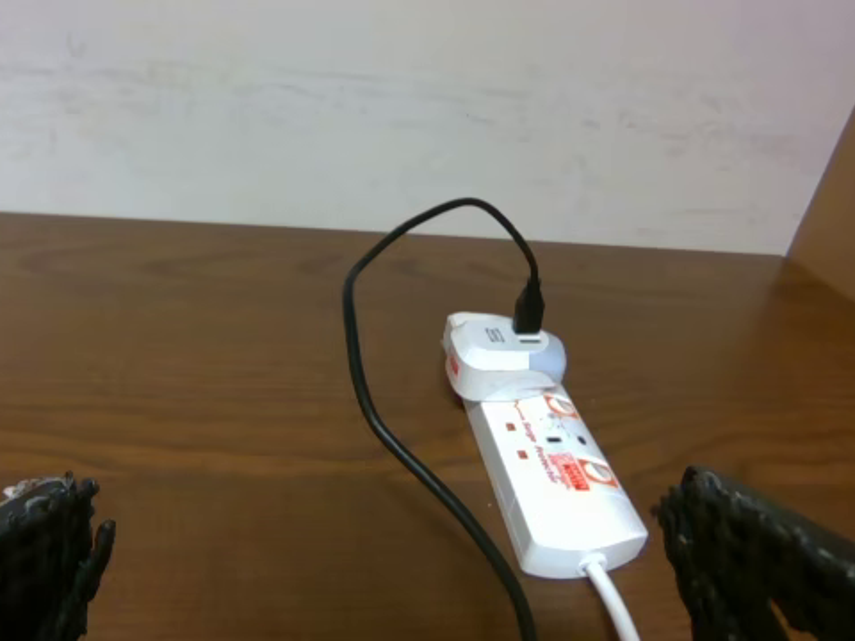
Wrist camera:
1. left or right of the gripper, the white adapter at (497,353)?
right
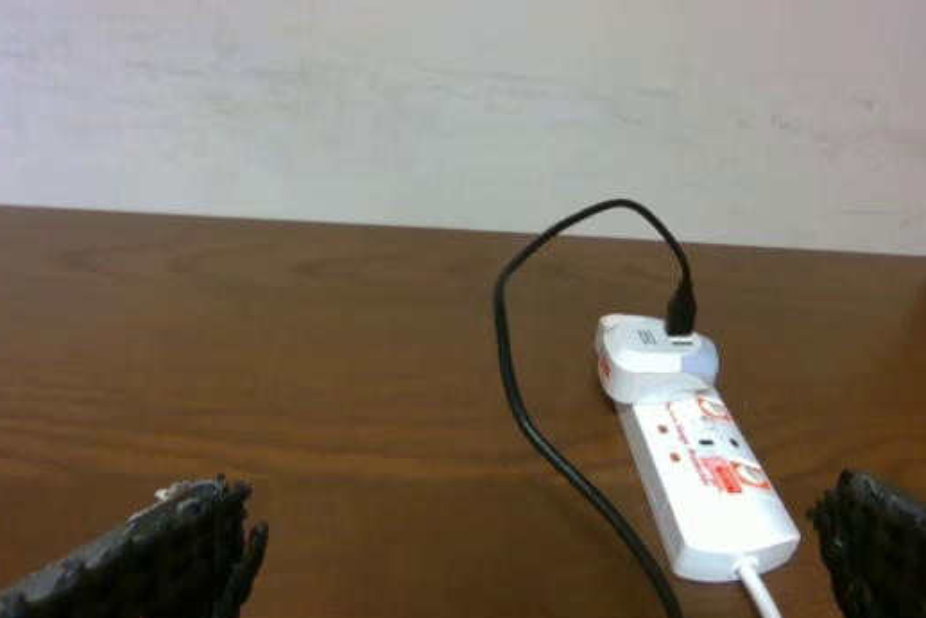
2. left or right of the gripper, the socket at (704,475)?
right
